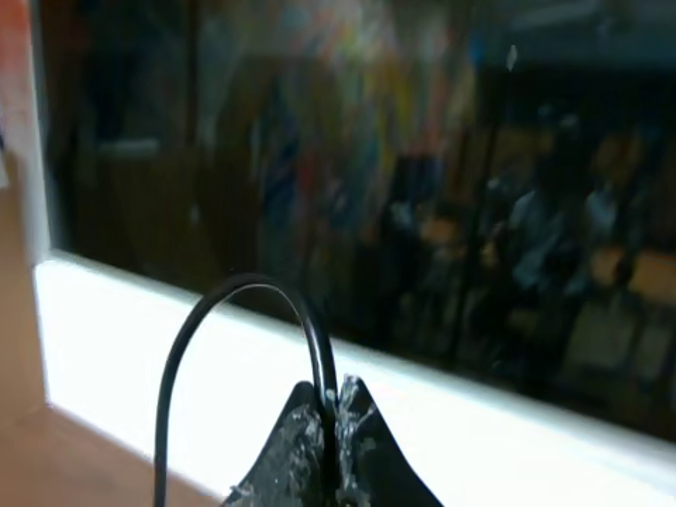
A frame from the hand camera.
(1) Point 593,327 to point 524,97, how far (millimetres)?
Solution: 344
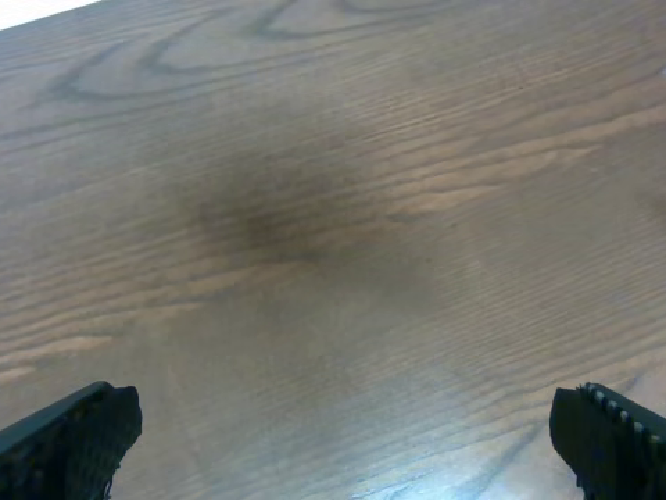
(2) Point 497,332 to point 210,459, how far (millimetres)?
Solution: 234
